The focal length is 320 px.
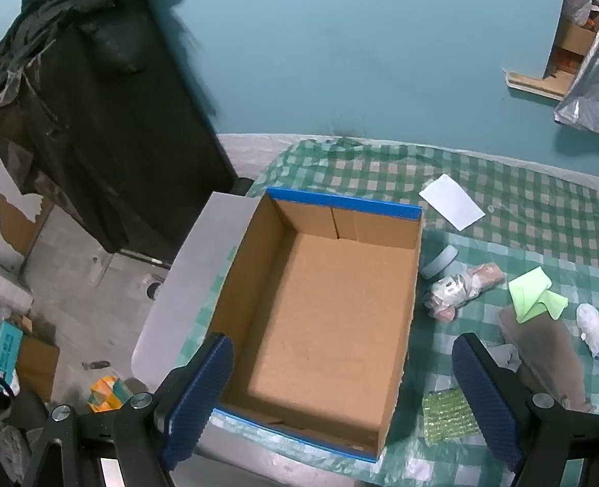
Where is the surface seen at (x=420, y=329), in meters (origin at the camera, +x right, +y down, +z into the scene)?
(0.167, 0.120, 0.405)

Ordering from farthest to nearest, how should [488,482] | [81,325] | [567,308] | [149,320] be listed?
[81,325], [149,320], [567,308], [488,482]

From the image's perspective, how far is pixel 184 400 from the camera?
0.251ft

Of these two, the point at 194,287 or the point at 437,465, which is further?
the point at 194,287

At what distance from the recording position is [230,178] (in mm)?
1358

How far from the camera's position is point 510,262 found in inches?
16.42

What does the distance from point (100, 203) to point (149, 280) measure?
0.610 m

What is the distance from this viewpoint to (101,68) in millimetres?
635

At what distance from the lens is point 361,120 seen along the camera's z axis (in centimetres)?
94.5

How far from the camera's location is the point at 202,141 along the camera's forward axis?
3.683 ft

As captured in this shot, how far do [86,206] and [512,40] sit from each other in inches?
52.45

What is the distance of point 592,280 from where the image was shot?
1.169 ft

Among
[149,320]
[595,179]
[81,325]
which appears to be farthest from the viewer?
[81,325]

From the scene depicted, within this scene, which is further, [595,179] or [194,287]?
[595,179]

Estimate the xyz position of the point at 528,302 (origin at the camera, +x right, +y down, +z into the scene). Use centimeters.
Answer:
(31.0, 8.2, 34.3)

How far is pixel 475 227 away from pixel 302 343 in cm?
65.6

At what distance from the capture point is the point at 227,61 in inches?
34.19

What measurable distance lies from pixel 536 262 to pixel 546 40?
574mm

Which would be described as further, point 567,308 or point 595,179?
point 595,179

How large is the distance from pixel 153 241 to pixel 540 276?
3.829ft

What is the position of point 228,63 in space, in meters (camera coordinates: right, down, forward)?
(-0.245, -0.572, 0.880)

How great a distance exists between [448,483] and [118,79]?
112.9cm

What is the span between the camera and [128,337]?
1.334 meters
